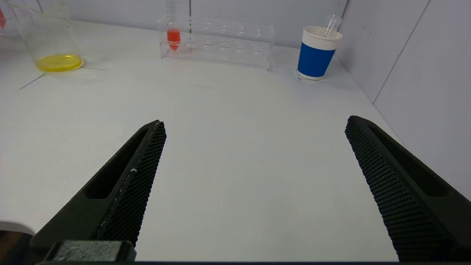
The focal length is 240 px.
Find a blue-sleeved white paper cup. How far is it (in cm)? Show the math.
Position in the image: (318, 46)
Edge pixels: (315, 79), (322, 36)
Span in the image = √((322 - 315)² + (79 - 36)²) = 44 px
Real span ≈ 8.7 cm
Distance = focal length × real span / span in the image = 240 × 8.7 / 44 = 47.5 cm
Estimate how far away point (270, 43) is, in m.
0.496
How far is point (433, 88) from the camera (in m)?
0.316
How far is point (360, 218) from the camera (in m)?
0.250
